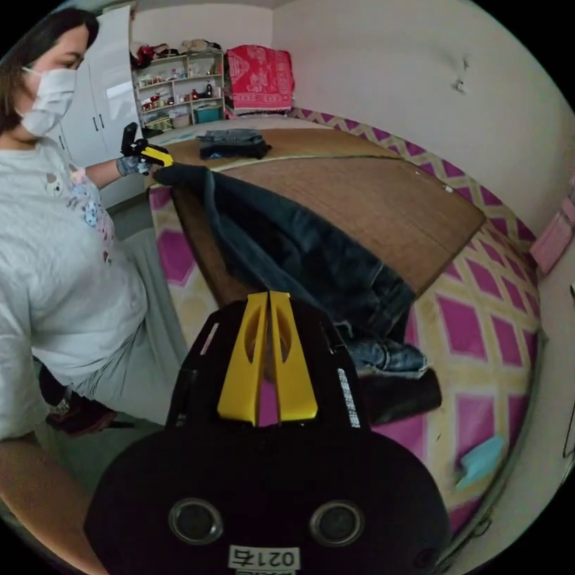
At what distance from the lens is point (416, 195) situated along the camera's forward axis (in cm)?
107.9

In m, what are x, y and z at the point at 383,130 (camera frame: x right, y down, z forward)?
(1.167, -1.854, 1.797)

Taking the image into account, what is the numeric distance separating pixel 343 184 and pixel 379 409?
103.6 centimetres

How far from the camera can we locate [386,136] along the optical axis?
1809 millimetres

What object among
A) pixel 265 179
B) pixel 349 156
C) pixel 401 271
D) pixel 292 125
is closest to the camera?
pixel 401 271

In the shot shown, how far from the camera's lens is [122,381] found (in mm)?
449

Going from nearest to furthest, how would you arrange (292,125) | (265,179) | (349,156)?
(265,179), (349,156), (292,125)

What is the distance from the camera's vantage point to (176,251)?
1.928 feet

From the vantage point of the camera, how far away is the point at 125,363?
471 mm

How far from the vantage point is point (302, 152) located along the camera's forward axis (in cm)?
127.8

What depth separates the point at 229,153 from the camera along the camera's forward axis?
1.07 metres

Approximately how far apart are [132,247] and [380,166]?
179.7cm

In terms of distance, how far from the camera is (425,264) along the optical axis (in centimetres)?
64.9

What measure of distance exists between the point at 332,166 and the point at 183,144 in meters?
1.37

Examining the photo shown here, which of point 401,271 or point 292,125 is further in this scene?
point 292,125

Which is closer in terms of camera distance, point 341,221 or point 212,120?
point 341,221

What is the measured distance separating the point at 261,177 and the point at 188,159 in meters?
0.65

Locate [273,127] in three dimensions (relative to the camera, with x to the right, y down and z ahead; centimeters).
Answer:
(-13.7, -189.1, 192.9)

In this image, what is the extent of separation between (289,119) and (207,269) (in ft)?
10.92

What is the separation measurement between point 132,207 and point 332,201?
3.10 meters

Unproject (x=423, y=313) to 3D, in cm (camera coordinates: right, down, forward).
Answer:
(40.9, 7.3, 51.8)

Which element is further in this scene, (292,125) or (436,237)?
(292,125)

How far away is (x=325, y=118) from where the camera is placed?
7.675 ft
